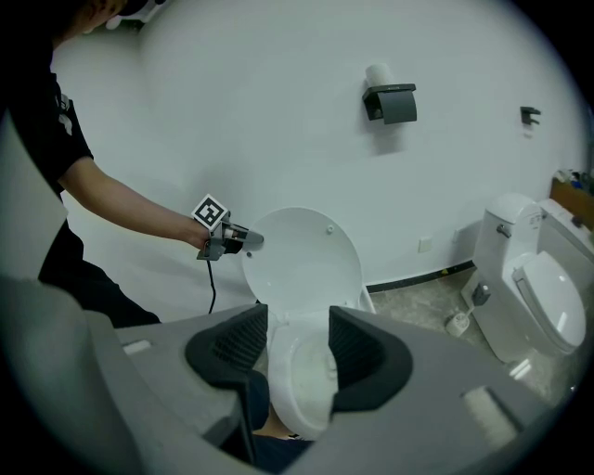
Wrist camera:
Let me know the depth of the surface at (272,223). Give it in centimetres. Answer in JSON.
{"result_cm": 38.4}
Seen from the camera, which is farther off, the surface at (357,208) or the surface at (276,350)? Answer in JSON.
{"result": "surface at (357,208)"}
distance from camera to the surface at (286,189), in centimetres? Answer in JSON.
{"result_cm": 64.3}
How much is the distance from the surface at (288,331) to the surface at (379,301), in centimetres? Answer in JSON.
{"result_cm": 72.6}
